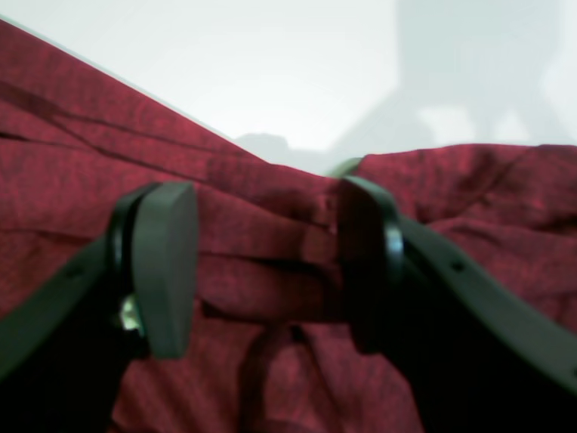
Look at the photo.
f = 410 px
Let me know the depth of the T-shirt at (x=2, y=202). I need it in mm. Around 149 mm.
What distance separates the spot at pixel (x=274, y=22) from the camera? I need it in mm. Around 163 mm.
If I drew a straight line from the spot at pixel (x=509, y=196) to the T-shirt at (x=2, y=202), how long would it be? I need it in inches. Around 7.2 in.
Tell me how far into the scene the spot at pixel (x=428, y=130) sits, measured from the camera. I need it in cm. Around 16.3 cm.
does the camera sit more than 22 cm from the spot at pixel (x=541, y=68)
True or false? False.
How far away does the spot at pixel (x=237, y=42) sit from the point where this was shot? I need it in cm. Around 16.4 cm.
